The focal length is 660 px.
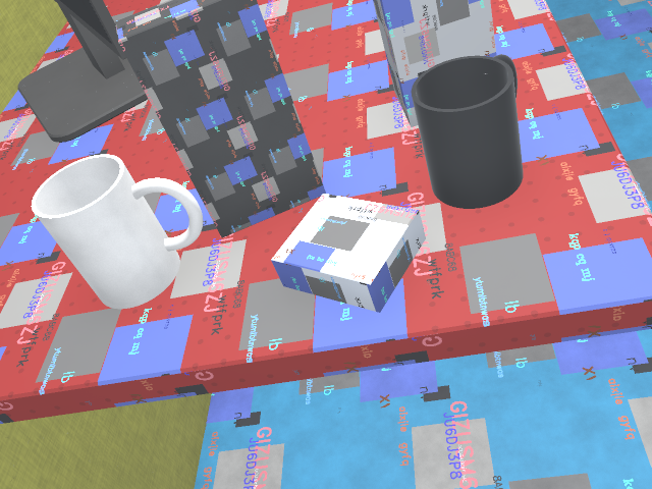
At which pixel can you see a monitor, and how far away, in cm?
[83,83], 80.1 cm

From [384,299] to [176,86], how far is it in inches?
7.69

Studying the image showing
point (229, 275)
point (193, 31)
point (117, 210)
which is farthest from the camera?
point (229, 275)

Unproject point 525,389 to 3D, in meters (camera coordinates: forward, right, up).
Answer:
(1.196, 0.362, -0.264)

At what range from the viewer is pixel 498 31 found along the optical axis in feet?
2.096

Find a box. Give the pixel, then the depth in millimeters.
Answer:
(350, 251), 430 millimeters

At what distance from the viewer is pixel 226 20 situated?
424 mm

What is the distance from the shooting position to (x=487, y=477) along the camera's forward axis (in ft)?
3.609

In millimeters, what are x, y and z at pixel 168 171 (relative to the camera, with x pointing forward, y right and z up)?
(619, -146, 68)

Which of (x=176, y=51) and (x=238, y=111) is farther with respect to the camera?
(x=238, y=111)

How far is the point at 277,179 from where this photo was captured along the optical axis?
0.506 metres

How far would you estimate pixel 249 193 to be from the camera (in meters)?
0.506

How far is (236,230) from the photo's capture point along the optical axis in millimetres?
523

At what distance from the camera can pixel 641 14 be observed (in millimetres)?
1988

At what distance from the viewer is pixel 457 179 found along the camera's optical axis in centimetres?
45.4

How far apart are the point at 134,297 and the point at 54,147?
0.313 meters

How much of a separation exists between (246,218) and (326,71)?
229mm

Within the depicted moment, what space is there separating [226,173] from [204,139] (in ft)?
0.110

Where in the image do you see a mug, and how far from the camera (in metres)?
(471,136), 0.426 metres

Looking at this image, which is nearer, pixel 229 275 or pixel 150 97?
pixel 150 97
